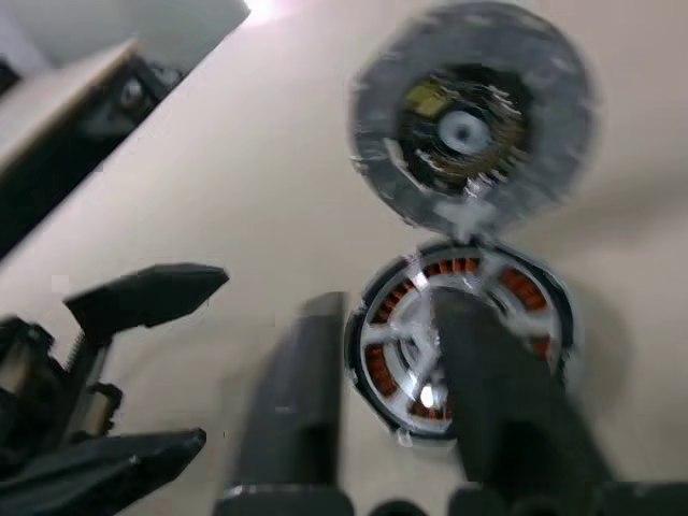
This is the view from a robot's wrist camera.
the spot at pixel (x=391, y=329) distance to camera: 14.9 centimeters
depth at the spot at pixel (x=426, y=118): 15.7 centimeters
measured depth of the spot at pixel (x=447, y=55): 14.2 centimeters
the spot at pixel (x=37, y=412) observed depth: 18.0 centimeters
